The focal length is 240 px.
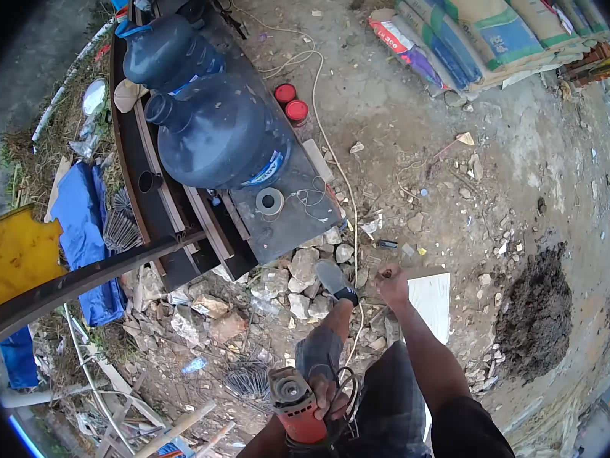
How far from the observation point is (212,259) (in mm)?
814

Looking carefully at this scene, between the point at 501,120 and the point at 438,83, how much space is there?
538 millimetres

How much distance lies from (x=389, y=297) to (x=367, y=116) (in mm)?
850

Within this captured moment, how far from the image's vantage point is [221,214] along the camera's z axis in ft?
2.724

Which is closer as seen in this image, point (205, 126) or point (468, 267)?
point (205, 126)

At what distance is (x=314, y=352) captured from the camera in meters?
0.593

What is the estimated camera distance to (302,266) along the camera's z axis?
1.032 m

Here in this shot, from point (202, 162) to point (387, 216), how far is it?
2.707 feet

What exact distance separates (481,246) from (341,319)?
81.6 cm

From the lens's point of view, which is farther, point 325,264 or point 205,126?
point 325,264

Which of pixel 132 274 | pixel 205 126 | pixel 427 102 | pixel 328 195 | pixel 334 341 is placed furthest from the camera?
pixel 132 274

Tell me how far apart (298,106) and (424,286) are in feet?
2.922

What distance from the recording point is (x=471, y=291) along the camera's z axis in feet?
3.134

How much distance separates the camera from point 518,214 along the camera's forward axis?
90.0 centimetres

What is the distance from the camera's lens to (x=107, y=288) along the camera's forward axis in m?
0.901

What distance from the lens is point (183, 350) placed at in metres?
1.148

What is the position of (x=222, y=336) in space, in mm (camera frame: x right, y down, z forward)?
(-437, 561, 1083)

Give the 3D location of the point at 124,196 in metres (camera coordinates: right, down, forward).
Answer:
(-0.967, -0.174, 0.962)

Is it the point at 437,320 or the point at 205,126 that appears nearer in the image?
the point at 205,126

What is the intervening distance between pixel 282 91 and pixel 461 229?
41.53 inches

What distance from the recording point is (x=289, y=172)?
2.458ft

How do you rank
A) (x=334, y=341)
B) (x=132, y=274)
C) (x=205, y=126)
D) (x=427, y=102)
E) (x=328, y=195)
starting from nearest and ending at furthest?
(x=205, y=126)
(x=334, y=341)
(x=328, y=195)
(x=427, y=102)
(x=132, y=274)

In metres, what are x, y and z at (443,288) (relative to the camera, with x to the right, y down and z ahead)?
(0.531, 0.226, 0.763)
